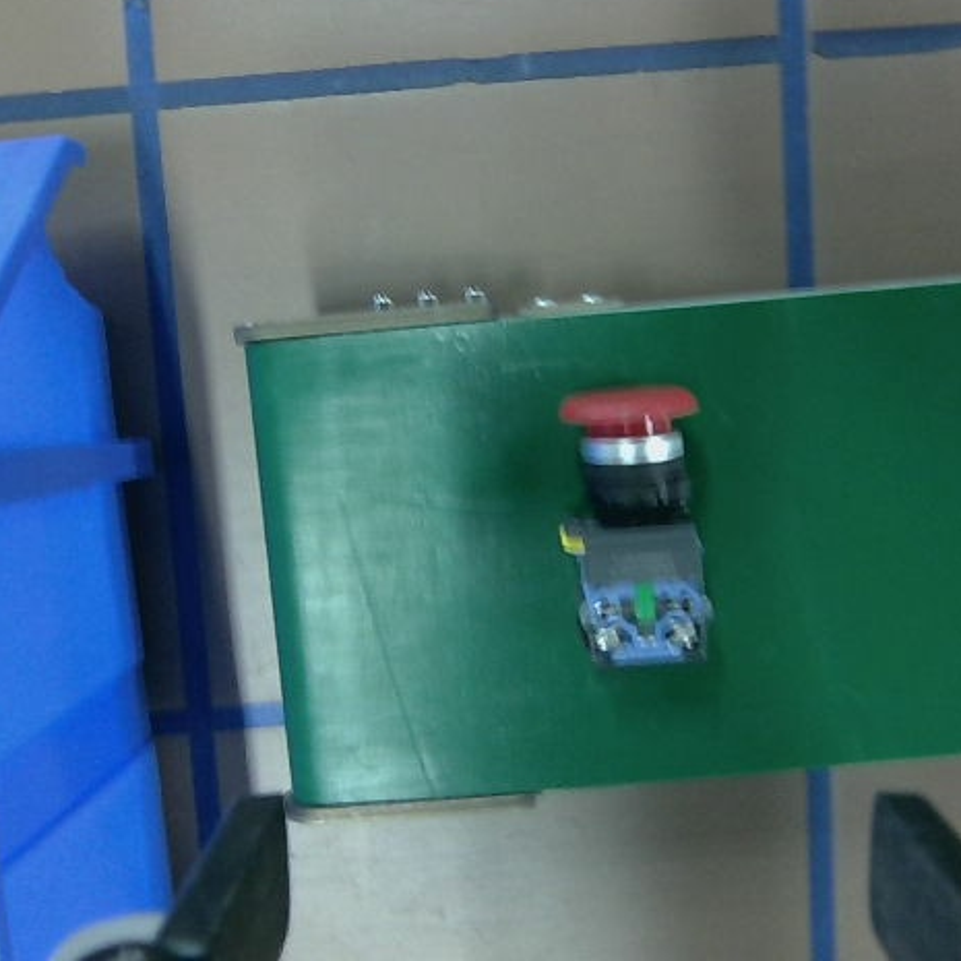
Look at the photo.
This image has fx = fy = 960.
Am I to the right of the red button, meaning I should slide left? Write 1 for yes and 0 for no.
0
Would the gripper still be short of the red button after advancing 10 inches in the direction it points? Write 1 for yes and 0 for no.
0
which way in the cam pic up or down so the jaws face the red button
up
